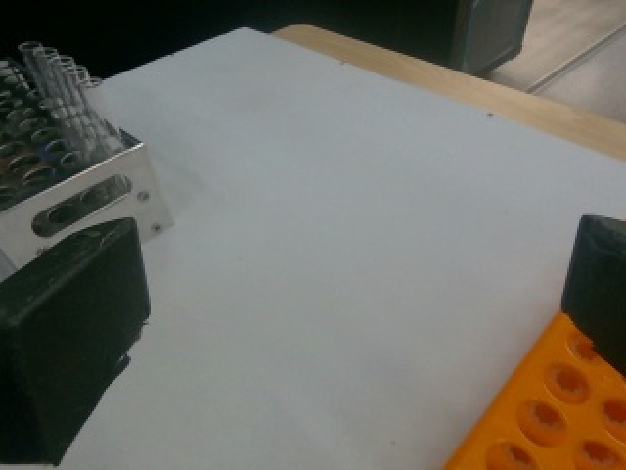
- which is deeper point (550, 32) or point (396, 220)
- point (550, 32)
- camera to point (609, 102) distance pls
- 171.1 centimeters
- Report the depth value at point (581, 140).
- 40.7 centimeters
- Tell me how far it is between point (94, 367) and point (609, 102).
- 214.6 centimeters
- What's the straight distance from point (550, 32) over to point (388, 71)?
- 227.0 centimeters
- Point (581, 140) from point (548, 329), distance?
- 29.7 centimeters
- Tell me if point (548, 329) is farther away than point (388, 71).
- no
